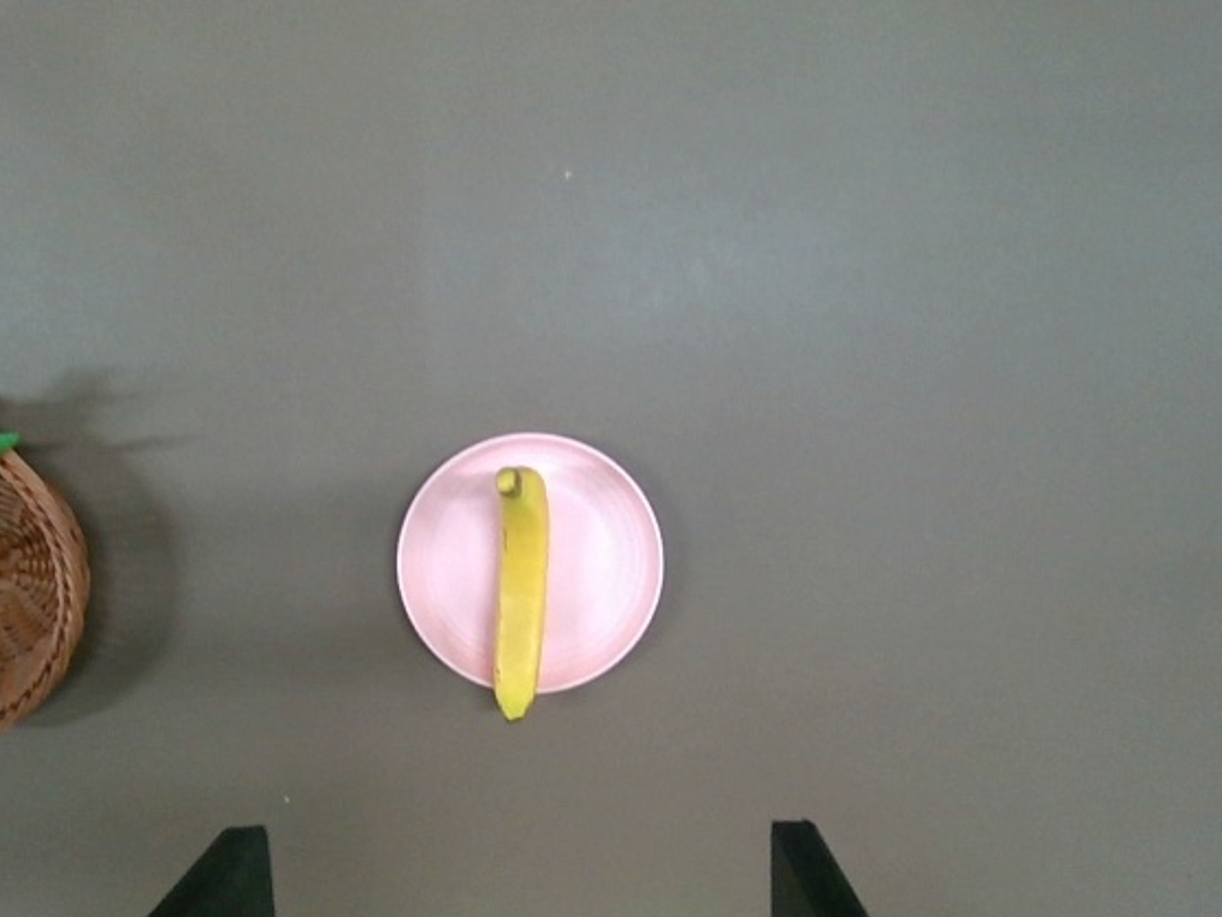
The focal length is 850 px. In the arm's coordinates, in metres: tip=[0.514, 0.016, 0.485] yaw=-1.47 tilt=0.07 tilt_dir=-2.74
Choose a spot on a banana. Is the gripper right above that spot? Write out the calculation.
Banana: pixel (521, 483)
Where the gripper would land: (544, 501)
Error right in the picture ~ -0.014 m
Error up in the picture ~ 0.017 m
Picture right, in the arm's axes = (cos(yaw), sin(yaw)) = (cos(-1.47), sin(-1.47)) = (0.101, -0.995)
Picture up, in the arm's axes = (-sin(yaw), cos(yaw)) = (0.995, 0.101)
Move = error right * picture right + error up * picture up = -0.014 * (0.101, -0.995) + 0.017 * (0.995, 0.101) = (0.016, 0.016) m
Goal = tip + move = (0.514, 0.016) + (0.016, 0.016) = (0.530, 0.032) m
Distance to move = sqrt(0.016**2 + 0.016**2) = 0.023 m
Lined up (within 0.02 m)? 0.023 >= 0.02, so no
